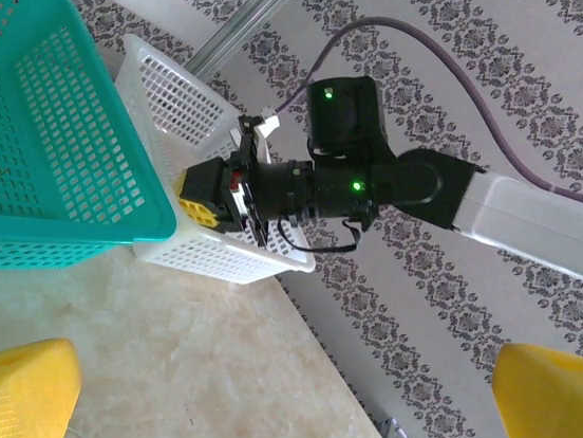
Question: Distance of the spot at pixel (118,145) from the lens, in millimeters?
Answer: It's roughly 389 mm from the lens.

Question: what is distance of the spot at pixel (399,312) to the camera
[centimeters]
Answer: 70.9 cm.

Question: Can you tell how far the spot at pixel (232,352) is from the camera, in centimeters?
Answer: Estimated at 49.2 cm.

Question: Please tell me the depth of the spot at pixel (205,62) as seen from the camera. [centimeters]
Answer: It's roughly 78.3 cm from the lens.

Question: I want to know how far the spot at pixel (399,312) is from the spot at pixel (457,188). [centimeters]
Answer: Roughly 41.8 cm.

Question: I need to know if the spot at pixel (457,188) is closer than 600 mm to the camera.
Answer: Yep.

